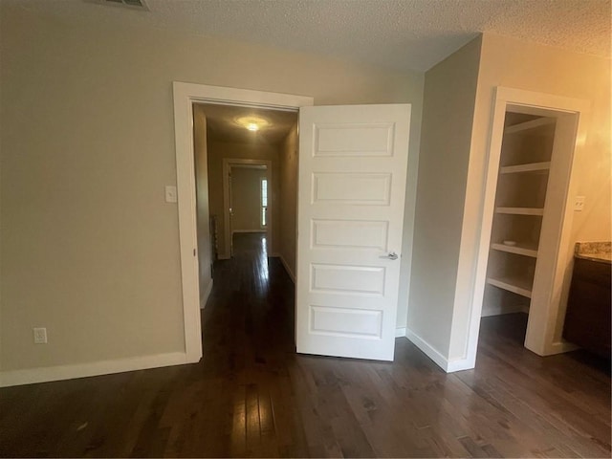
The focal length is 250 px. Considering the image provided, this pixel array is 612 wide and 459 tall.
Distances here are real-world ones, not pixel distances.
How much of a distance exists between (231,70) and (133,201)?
47.6 inches

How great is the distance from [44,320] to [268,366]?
5.40ft

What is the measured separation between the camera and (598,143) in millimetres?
2107

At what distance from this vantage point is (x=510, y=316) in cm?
310

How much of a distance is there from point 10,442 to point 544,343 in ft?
12.7

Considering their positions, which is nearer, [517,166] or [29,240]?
[29,240]

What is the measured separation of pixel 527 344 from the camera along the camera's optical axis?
2414 millimetres

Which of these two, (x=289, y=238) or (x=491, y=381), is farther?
(x=289, y=238)

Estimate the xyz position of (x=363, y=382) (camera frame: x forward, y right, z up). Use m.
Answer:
(1.91, 0.43, -1.15)

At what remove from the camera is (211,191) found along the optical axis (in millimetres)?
5164

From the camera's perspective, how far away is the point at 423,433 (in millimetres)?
1492

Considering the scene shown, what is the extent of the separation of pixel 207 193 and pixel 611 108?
434cm

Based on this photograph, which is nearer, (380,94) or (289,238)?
(380,94)

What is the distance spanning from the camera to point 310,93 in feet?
6.73

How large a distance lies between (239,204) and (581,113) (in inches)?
338

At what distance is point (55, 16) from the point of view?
5.30 feet

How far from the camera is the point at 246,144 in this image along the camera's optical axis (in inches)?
207

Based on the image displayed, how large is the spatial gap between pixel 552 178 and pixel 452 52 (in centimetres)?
137

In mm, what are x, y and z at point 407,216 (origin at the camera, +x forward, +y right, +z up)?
(2402, 962, 122)

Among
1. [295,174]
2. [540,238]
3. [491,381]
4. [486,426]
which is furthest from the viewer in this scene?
[295,174]

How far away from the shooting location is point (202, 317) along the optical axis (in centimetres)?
287

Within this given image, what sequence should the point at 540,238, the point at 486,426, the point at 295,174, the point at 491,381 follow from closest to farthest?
the point at 486,426 < the point at 491,381 < the point at 540,238 < the point at 295,174

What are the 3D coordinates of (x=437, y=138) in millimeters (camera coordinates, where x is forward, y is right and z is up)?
(2113, 1093, 759)
